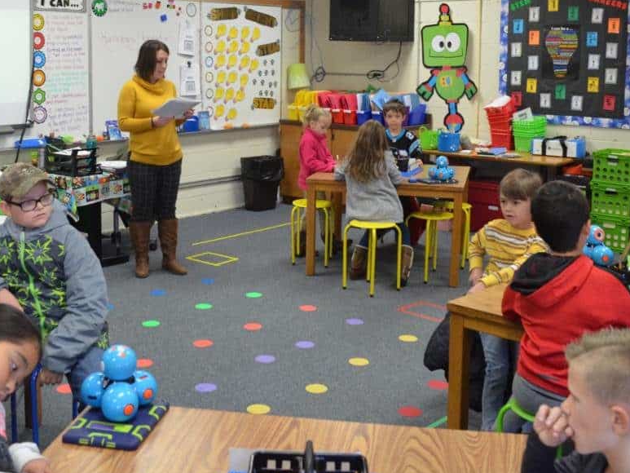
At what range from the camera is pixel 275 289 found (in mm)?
5960

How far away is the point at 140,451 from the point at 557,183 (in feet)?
4.83

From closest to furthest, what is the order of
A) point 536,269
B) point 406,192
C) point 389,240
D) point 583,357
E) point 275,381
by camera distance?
point 583,357
point 536,269
point 275,381
point 406,192
point 389,240

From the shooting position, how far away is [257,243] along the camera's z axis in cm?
725

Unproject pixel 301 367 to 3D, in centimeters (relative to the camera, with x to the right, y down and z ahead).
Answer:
(-6, 61, 456)

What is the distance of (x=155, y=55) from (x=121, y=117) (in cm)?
44

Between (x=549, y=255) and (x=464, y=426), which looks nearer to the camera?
(x=549, y=255)

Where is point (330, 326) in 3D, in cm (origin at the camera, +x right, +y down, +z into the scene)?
(8, 48, 521)

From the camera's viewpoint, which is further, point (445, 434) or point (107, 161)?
point (107, 161)

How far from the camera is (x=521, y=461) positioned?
206 centimetres

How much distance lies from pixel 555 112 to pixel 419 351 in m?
3.56

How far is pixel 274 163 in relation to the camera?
8550mm

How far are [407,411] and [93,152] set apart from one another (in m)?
3.29

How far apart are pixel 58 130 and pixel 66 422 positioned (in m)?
3.48

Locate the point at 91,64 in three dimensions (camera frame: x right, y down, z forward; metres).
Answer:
(-1.62, -1.25, 7.13)

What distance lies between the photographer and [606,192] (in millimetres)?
7044

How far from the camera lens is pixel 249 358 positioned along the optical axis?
4.68 meters

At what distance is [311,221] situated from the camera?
20.3 feet

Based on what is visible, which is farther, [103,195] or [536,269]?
[103,195]

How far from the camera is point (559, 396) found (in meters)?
2.76

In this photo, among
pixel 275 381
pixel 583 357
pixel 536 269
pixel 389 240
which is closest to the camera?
pixel 583 357

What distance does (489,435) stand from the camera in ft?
7.22

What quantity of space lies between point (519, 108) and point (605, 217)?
4.23 feet
